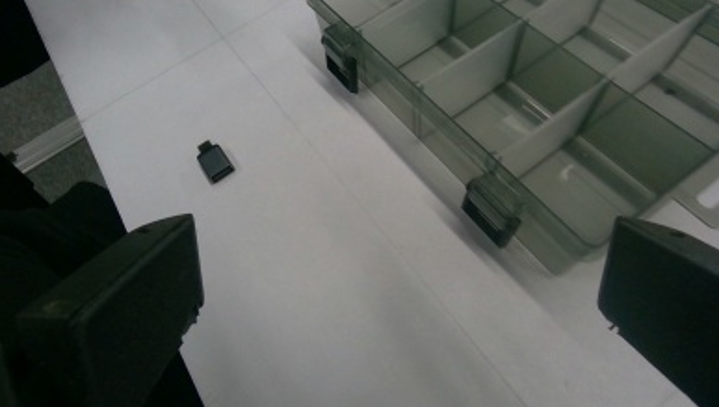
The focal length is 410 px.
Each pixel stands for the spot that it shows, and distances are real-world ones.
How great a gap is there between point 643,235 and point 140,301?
9.2cm

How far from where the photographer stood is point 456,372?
16.6 centimetres

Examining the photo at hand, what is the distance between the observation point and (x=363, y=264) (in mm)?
192

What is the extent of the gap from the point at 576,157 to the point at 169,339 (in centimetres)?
19.4

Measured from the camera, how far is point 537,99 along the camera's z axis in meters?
0.212

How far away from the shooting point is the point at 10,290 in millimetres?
201

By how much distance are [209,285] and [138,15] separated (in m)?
0.222

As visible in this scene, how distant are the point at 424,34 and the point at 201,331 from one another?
197mm

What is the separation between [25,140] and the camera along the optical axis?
115.3cm

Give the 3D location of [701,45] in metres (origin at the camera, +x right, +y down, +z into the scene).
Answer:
(0.183, -0.085, 0.214)

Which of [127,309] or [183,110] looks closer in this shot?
[127,309]

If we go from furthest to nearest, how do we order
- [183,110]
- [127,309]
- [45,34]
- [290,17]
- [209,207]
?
[45,34]
[290,17]
[183,110]
[209,207]
[127,309]

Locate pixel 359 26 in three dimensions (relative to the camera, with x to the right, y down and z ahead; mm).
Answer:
(0, -87, 200)

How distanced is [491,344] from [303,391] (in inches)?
3.23

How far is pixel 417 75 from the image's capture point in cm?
23.6

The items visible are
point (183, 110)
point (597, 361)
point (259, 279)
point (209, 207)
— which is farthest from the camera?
point (183, 110)

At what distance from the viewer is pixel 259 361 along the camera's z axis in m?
0.179

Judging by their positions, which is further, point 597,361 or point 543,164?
point 543,164

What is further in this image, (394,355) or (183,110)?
(183,110)

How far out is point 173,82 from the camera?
26.2cm

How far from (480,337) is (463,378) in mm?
18

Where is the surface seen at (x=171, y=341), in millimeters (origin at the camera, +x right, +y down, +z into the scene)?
(-36, 26, 77)

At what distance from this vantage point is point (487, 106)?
21.8 centimetres
